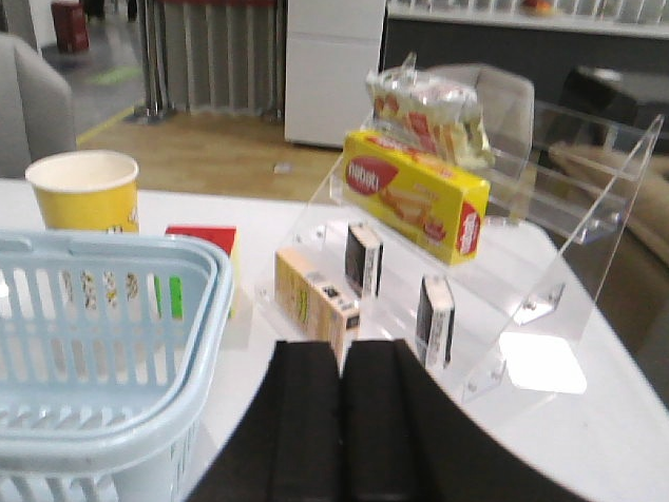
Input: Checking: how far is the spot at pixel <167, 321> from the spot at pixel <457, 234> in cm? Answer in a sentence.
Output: The direct distance between the spot at pixel <167, 321> and the spot at pixel <457, 234> works out to 28.4cm.
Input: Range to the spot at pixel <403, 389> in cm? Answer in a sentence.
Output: The spot at pixel <403, 389> appears at a camera distance of 9.9cm.
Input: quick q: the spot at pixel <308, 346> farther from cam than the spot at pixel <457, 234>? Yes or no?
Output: No
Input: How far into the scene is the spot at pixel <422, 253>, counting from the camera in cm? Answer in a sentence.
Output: In this image, the depth of the spot at pixel <422, 253> is roughly 55.2cm.
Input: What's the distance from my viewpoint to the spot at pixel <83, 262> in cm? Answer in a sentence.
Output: The camera is separated from the spot at pixel <83, 262> by 45.1cm.
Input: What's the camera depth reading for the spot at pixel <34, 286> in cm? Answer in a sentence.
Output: The camera's distance to the spot at pixel <34, 286> comes out to 45.7cm.
